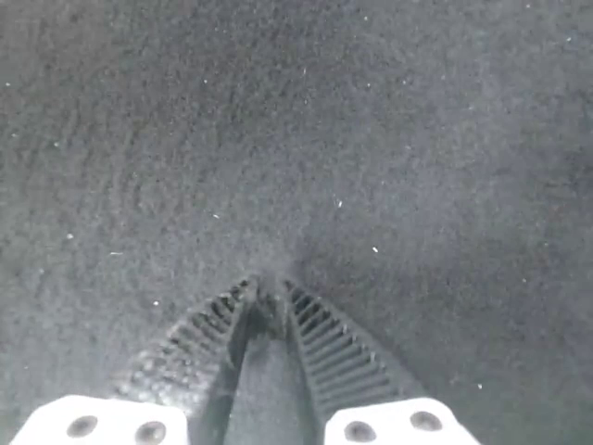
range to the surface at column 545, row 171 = 13 centimeters.
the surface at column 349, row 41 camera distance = 14 centimeters.
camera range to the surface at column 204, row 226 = 14 centimeters.
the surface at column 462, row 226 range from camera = 13 centimeters.
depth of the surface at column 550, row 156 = 13 centimeters.
